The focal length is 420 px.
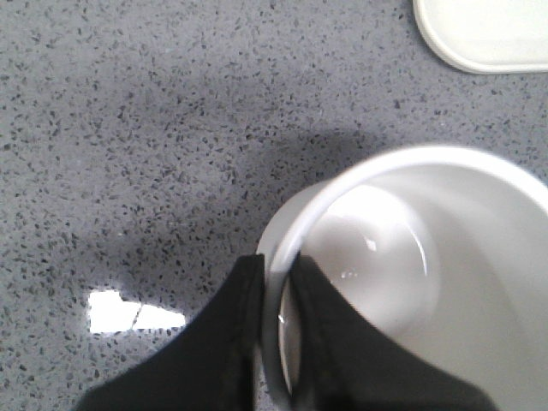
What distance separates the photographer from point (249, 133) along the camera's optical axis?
0.19m

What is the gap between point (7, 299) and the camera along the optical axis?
6.90 inches

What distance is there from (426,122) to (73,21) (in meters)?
0.17

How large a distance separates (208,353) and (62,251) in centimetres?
13.4

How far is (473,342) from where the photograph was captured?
15.5 cm

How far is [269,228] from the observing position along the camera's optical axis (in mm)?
188

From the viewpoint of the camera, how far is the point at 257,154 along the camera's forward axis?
0.627 ft

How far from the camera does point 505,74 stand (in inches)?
8.23

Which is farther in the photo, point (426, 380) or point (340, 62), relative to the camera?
point (340, 62)

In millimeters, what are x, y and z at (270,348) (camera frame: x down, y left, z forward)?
(41, 1, 107)

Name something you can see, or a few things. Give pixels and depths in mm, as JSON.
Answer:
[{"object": "white mug", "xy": [428, 257], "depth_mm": 178}, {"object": "plate", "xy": [489, 33], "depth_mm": 207}]

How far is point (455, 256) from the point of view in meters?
0.17

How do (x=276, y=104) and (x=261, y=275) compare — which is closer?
(x=261, y=275)

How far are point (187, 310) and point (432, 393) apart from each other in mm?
140

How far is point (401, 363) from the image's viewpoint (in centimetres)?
6.8

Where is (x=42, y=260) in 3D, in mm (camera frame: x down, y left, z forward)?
(31, 98, 178)

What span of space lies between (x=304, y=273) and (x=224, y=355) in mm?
40

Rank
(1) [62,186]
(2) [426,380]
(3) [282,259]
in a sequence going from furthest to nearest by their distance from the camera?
(1) [62,186] → (3) [282,259] → (2) [426,380]
